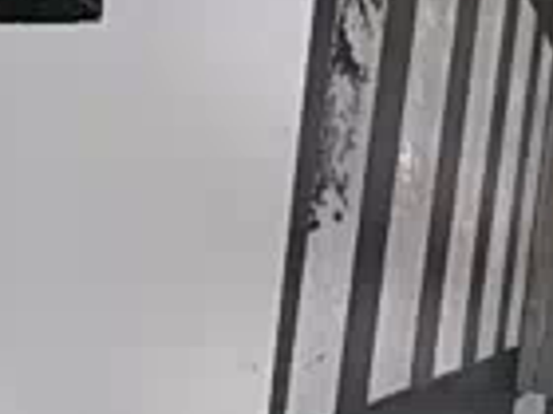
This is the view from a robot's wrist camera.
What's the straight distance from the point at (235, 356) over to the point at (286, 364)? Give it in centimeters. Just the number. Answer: 193
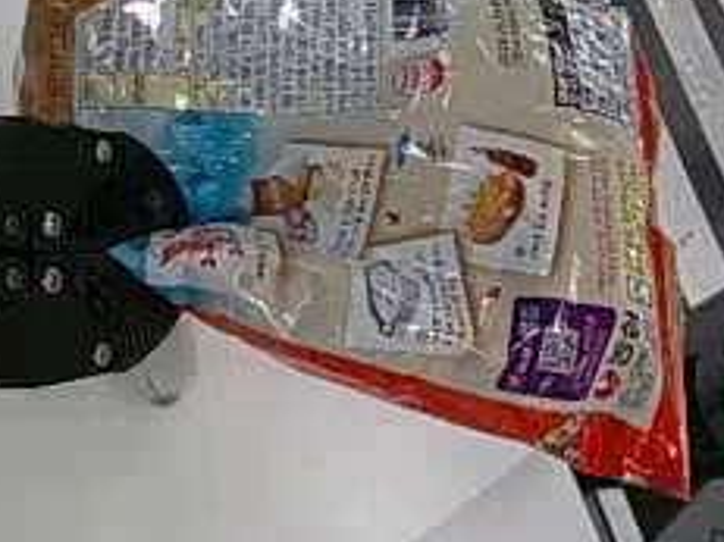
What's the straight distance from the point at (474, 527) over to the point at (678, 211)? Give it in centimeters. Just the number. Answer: 221
